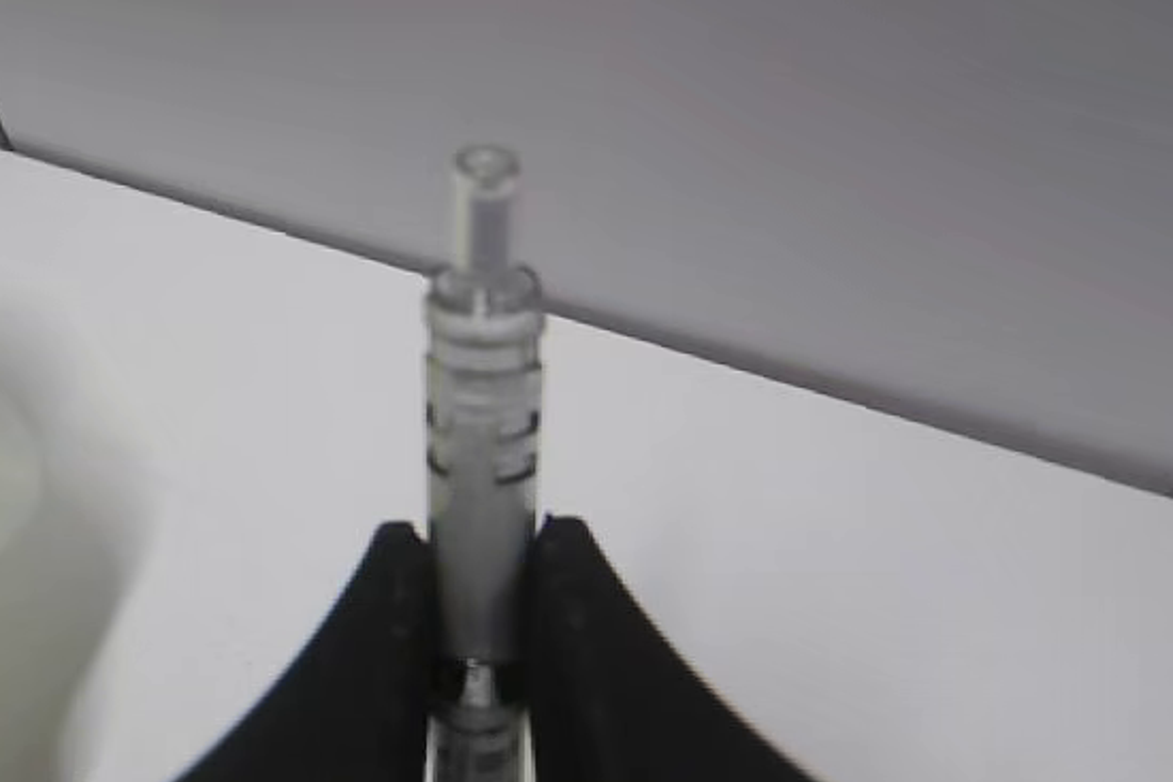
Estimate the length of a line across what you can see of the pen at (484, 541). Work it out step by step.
Real size ≈ 1.0 cm
Opposite edges: (431, 541), (529, 541)
Size in the image = 529 − 431 = 98 px
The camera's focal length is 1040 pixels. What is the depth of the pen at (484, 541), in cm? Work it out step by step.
Depth = focal length × real size / size in the image = 1040 × 1.0 / 98 = 10.6 cm
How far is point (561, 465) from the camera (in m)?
0.306
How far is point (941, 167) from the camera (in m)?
0.251
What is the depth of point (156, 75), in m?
0.315
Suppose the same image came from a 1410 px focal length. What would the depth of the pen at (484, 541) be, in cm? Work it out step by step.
Depth = focal length × real size / size in the image = 1410 × 1.0 / 98 = 14.4 cm
